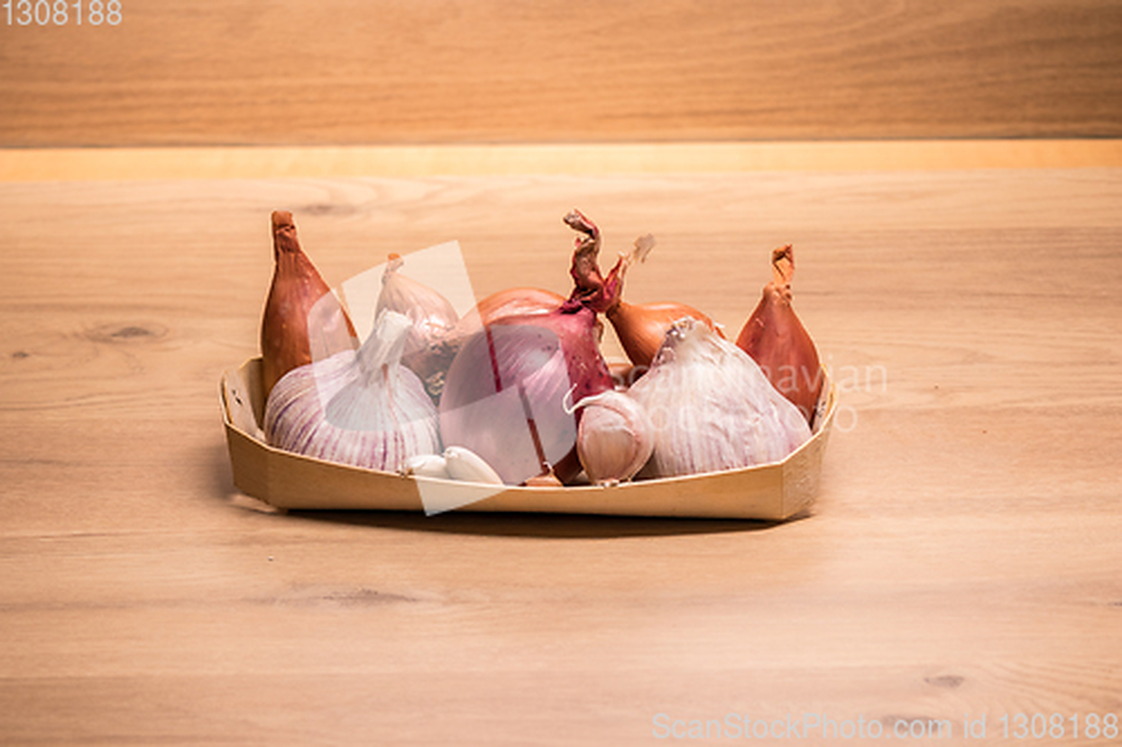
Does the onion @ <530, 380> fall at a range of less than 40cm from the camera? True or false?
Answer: False
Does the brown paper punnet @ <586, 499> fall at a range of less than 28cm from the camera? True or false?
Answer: False
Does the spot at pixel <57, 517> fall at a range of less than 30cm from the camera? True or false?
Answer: False
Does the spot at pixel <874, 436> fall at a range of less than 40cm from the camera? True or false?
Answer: False
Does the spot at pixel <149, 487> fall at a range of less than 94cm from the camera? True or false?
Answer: True
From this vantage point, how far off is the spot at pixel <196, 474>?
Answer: 0.695m
